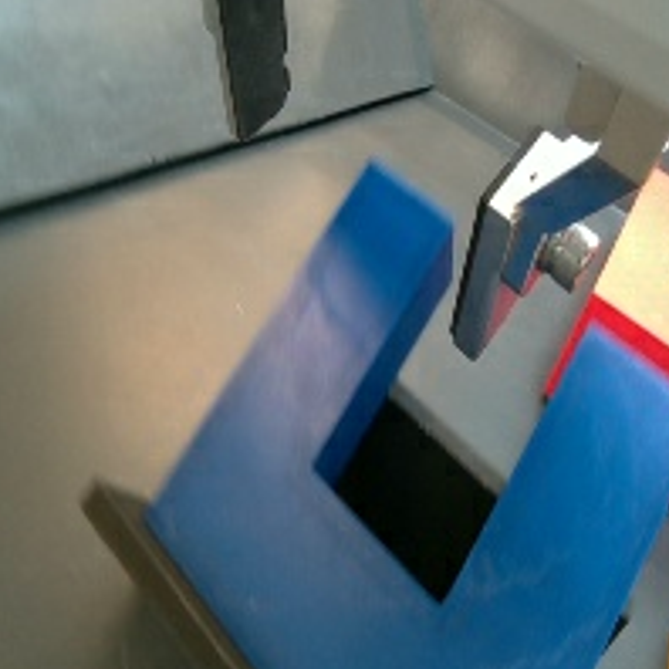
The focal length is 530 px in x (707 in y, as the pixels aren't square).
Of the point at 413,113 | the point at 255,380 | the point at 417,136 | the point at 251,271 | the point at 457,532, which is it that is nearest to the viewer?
the point at 255,380

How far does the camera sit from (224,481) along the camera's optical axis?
0.450 ft

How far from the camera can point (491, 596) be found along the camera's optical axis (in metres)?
0.12

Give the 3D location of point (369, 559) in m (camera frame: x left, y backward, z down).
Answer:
(-0.008, -0.126, 0.040)

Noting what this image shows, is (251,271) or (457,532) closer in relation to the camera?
(457,532)

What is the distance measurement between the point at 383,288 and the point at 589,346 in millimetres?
53

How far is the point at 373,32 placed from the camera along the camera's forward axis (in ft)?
1.59

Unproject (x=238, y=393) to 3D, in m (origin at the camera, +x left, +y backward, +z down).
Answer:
(0.026, -0.143, 0.012)

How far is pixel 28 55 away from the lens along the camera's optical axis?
25.3cm

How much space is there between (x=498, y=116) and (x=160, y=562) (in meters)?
0.51

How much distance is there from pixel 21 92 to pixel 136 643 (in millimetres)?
206

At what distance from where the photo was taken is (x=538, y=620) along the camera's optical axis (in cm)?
11.6

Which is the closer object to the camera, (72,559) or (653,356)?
(72,559)

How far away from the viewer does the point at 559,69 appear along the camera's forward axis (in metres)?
0.50

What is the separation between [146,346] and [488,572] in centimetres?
15.6

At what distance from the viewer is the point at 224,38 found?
0.494 ft

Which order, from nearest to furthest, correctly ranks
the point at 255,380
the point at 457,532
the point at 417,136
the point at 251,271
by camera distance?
the point at 255,380
the point at 457,532
the point at 251,271
the point at 417,136

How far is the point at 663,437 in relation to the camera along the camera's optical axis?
0.400ft

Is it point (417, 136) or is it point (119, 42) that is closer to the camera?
point (119, 42)

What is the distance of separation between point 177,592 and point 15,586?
6.3 cm

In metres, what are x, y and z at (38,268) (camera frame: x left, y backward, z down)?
(0.131, -0.230, -0.022)

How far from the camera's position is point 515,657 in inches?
4.52

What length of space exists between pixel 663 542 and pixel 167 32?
13.17 inches
